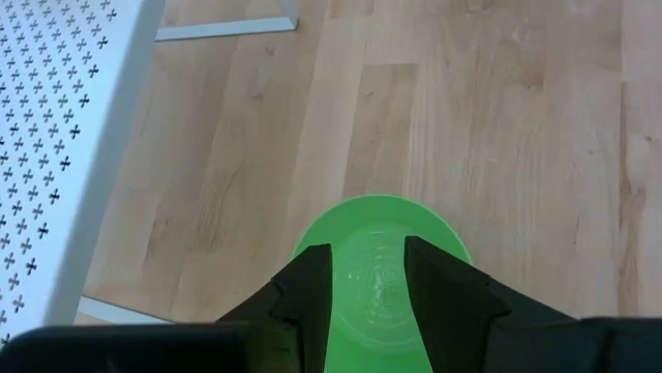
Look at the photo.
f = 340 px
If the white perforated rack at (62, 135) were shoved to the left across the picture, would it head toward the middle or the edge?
The edge.
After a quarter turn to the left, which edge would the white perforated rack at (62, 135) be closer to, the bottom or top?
Bottom.
